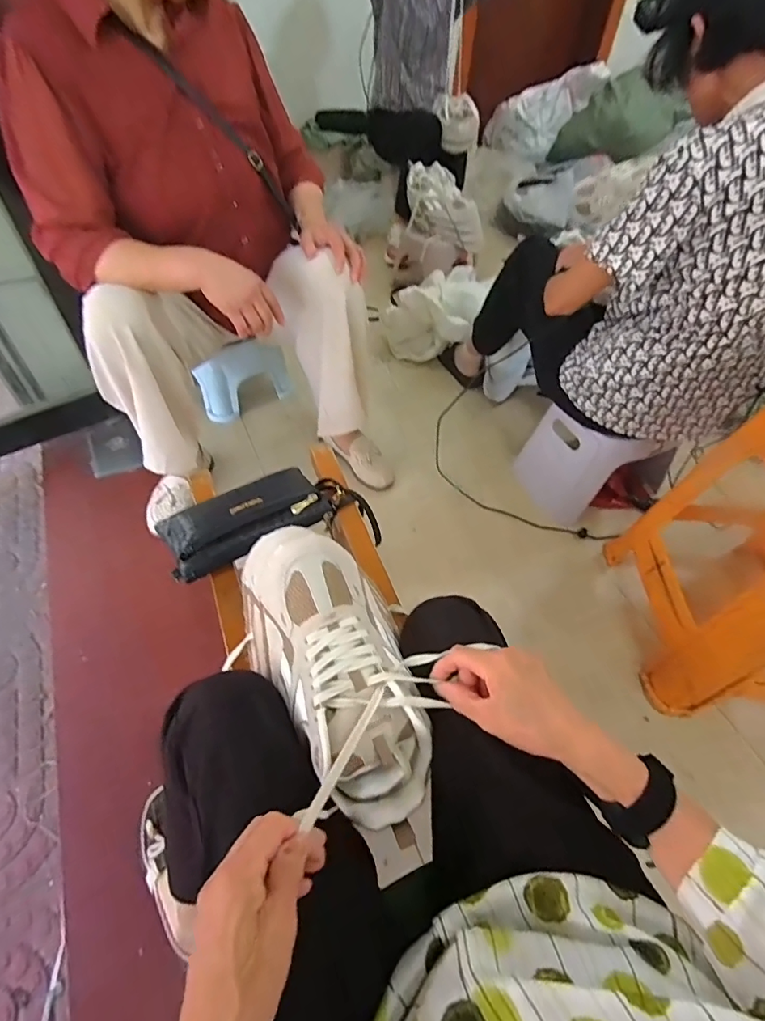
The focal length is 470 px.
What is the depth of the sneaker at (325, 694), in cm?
44.8
